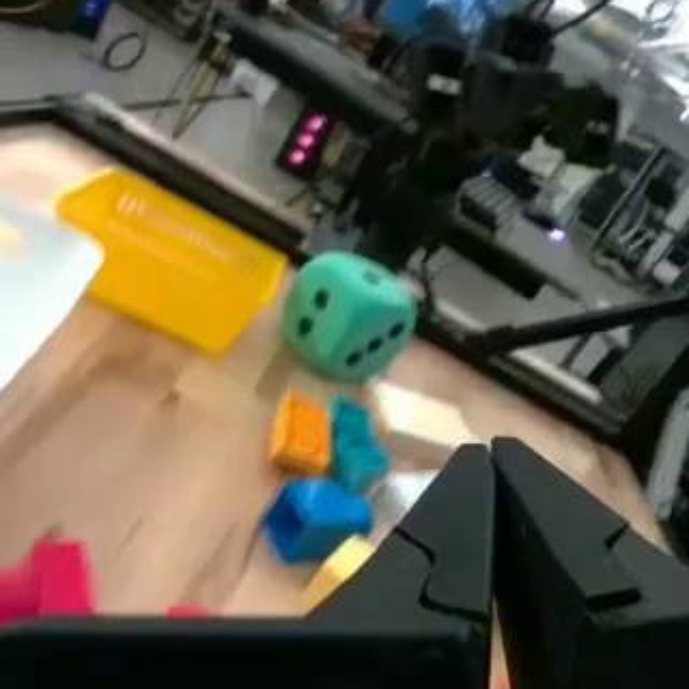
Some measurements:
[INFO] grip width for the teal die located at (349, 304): 104 millimeters
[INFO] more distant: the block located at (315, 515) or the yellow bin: the yellow bin
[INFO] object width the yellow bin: 143 millimeters
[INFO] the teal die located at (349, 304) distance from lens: 550 millimeters
